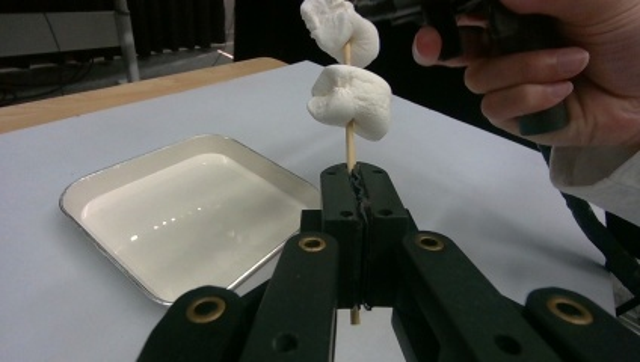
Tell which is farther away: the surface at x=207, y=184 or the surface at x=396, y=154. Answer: The surface at x=396, y=154.
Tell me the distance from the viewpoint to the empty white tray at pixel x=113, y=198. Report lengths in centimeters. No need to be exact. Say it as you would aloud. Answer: Twenty-five centimetres.
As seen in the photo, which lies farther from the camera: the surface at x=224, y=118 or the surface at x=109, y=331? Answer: The surface at x=224, y=118.
